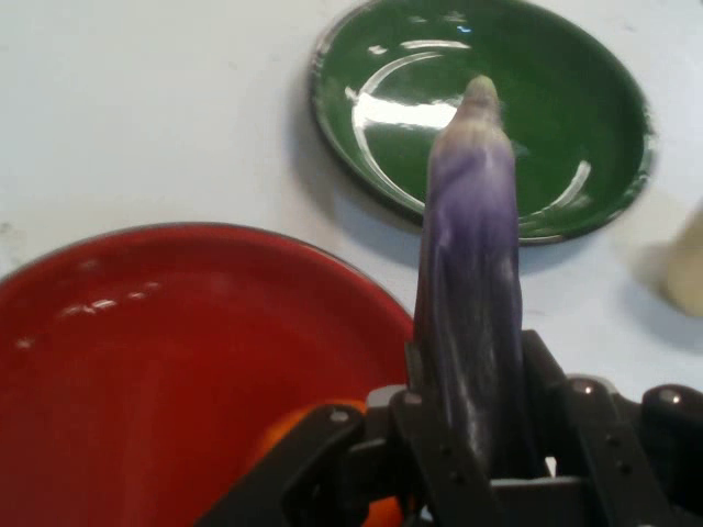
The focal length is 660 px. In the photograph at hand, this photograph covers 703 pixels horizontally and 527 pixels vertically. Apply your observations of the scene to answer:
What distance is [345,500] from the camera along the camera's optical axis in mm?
129

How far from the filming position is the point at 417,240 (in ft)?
1.29

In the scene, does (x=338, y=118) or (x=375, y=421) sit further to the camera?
(x=338, y=118)

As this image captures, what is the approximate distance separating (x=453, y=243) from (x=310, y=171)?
0.25 m

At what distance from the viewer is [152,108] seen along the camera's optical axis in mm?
417

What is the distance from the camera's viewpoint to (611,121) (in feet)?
1.51

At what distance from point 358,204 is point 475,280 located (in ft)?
0.78

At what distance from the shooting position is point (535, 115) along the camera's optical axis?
0.47m

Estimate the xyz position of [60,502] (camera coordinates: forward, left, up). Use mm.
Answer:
(283, 123, -101)

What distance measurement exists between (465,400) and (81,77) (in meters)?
0.36

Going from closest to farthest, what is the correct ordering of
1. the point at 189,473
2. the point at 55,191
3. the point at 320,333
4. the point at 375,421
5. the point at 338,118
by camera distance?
the point at 375,421, the point at 189,473, the point at 320,333, the point at 55,191, the point at 338,118

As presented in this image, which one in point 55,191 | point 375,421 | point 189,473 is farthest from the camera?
point 55,191

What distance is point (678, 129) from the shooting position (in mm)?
484

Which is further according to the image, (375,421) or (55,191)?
(55,191)

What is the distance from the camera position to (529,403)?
15.8cm

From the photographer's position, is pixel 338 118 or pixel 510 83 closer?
pixel 338 118

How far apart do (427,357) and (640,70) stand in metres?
0.44

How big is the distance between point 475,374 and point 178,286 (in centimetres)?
21.1

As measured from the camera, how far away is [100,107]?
1.349ft

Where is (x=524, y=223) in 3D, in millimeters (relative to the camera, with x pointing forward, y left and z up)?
(405, -105, 24)

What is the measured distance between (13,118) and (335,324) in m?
0.23

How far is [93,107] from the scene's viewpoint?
410mm

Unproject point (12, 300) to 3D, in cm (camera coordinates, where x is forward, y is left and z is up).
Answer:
(29.7, 15.0, -1.7)
